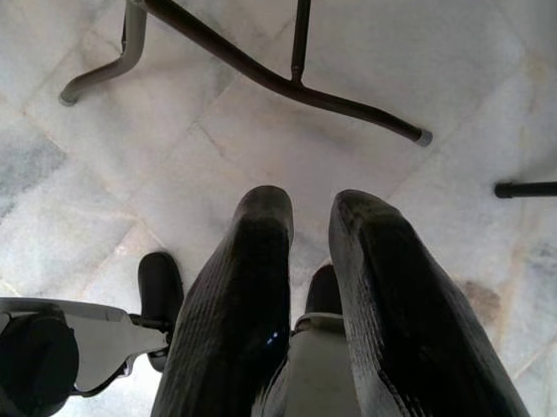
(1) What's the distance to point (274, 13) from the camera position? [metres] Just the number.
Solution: 0.694
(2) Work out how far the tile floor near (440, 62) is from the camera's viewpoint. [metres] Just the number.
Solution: 0.661
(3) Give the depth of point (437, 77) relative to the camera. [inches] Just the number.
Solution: 25.9
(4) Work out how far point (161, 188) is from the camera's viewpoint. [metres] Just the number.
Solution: 0.692
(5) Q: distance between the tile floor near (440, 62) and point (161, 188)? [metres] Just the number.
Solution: 0.517
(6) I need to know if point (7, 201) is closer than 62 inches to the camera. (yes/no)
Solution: yes
